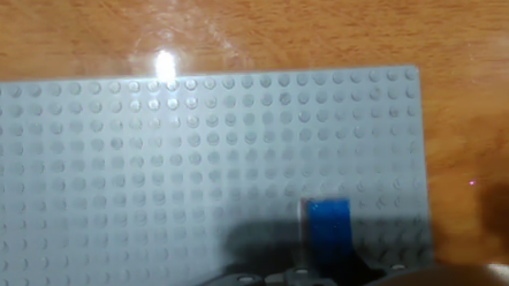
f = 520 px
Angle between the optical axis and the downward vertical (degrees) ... 6
